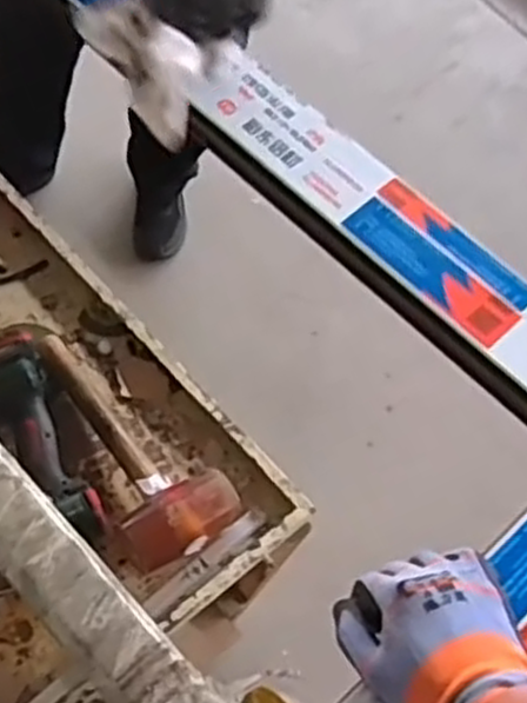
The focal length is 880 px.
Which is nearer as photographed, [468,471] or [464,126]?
[468,471]

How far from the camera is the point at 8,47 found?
5.164ft

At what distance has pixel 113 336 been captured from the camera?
1000 mm

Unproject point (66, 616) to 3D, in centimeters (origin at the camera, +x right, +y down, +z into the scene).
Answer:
(-14.4, 19.4, 61.4)

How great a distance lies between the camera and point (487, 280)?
75.0cm

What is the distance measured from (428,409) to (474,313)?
956 millimetres

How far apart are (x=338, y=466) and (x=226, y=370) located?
0.954ft

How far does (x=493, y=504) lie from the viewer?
1.600 m

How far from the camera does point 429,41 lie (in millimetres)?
2184

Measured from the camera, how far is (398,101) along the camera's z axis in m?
2.175

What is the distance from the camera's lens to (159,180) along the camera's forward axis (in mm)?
1787

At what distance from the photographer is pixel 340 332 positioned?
5.715 ft

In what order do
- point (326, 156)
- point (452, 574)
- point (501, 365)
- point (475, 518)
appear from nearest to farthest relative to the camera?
point (452, 574), point (501, 365), point (326, 156), point (475, 518)

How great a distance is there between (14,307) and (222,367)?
787 millimetres

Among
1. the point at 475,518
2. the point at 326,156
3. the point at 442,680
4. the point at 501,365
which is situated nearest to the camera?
the point at 442,680

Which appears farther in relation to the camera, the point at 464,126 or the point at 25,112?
the point at 464,126

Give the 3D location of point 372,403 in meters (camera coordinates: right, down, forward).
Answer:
(0.200, 0.103, 1.697)

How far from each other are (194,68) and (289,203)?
13.8cm

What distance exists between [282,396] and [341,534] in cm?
28.9

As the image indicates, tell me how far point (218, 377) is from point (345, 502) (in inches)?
13.72

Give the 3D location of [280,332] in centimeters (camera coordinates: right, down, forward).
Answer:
(2.9, -3.1, 175.8)

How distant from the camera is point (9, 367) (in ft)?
2.902
